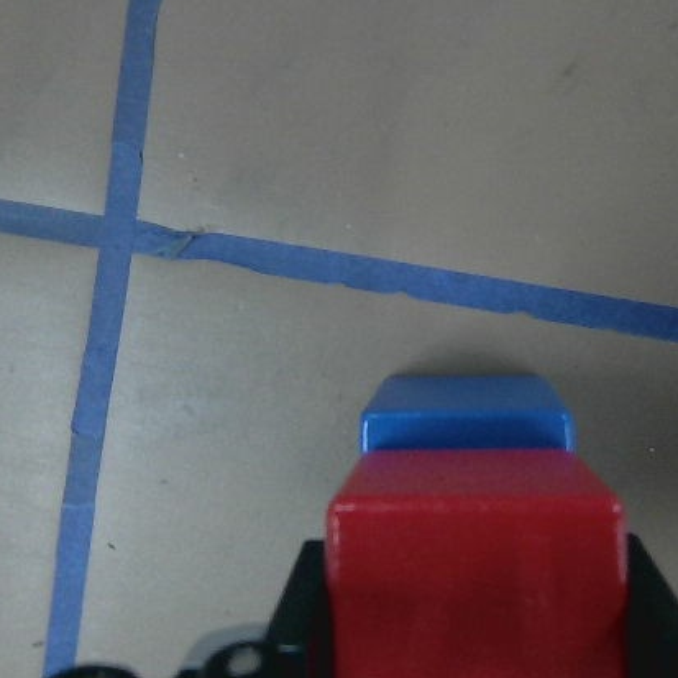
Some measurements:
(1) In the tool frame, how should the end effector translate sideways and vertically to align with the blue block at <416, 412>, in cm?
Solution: left by 1.1 and up by 3.0
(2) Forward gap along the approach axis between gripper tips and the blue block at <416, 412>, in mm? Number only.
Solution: 21
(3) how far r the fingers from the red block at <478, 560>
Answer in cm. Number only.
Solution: 2.7
